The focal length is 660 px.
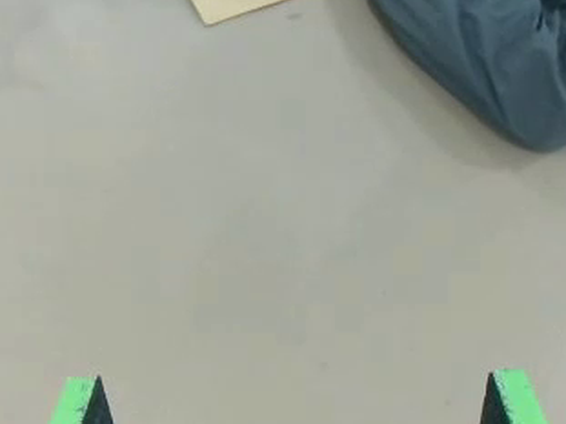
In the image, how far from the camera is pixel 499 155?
526 millimetres

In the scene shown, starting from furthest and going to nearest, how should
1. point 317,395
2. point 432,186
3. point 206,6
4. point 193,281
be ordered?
point 206,6, point 432,186, point 193,281, point 317,395

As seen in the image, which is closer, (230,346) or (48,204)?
(230,346)

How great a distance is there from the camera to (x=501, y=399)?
0.12 metres

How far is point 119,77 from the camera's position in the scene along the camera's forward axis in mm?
545

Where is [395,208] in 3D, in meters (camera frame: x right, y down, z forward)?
(0.086, -0.003, 0.503)

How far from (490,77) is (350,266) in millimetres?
184

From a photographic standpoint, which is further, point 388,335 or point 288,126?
point 288,126

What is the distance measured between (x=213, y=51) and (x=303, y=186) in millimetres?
150

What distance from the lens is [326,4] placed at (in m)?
0.59

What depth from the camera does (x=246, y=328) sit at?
45.9 cm

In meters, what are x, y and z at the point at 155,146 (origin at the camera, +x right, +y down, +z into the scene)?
(-0.101, -0.052, 0.518)

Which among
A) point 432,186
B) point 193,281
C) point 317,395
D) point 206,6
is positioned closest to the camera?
point 317,395

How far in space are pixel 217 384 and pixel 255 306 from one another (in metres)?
0.06

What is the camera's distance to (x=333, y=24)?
57.7 centimetres

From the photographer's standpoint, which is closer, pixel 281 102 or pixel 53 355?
pixel 53 355

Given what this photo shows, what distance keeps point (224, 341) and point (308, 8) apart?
312mm

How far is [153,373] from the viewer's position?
0.44 m

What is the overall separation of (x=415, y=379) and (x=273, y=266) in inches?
5.12

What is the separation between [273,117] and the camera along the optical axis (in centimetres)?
53.3

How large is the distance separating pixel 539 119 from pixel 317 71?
19.0 cm

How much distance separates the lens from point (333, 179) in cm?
51.1

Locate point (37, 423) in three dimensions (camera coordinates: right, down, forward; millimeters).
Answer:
(-171, 146, 423)
